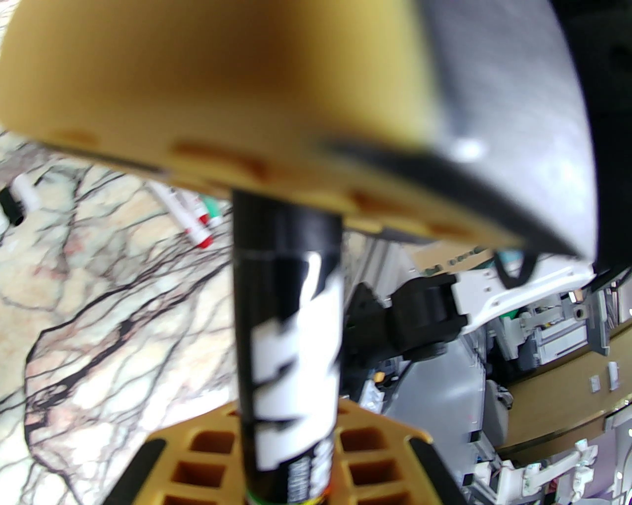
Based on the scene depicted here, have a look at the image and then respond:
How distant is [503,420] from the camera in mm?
2018

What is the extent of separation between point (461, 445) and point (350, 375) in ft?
1.366

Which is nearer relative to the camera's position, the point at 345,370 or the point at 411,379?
the point at 345,370

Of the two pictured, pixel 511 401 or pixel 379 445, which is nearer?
pixel 379 445

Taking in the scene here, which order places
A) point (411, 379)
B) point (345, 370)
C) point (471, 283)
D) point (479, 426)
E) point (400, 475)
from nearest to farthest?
point (400, 475) < point (471, 283) < point (345, 370) < point (411, 379) < point (479, 426)

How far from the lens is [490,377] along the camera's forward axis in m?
2.314

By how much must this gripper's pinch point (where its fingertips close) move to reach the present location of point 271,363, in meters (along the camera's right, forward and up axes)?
(0.003, -0.054, 0.031)

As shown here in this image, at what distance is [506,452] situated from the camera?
1.907 meters

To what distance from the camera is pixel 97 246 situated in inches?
9.36

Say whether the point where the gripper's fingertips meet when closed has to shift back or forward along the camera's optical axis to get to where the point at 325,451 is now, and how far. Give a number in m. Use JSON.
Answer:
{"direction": "back", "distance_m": 0.050}

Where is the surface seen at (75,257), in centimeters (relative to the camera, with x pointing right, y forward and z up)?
(-16.8, 22.0, -1.2)

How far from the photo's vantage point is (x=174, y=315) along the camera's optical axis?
264 mm

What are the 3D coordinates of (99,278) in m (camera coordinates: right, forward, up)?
(-0.149, 0.229, -0.028)

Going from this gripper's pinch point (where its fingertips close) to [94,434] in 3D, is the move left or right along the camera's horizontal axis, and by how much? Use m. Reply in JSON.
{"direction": "left", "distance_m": 0.131}

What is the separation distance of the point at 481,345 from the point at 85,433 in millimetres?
985

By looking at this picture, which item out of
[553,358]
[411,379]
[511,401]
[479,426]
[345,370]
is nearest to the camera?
[345,370]

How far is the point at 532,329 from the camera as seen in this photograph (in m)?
0.982

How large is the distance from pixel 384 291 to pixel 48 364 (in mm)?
484

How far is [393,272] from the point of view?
22.54 inches

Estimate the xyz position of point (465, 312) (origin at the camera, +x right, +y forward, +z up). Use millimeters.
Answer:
(182, 296, -72)

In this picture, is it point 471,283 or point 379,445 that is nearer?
point 379,445

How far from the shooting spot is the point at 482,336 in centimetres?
85.4

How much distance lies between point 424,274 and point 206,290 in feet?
1.625

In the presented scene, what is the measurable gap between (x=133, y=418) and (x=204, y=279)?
147 mm

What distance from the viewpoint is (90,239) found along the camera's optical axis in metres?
0.236

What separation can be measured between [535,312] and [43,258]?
4.641ft

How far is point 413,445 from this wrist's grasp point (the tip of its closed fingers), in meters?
0.048
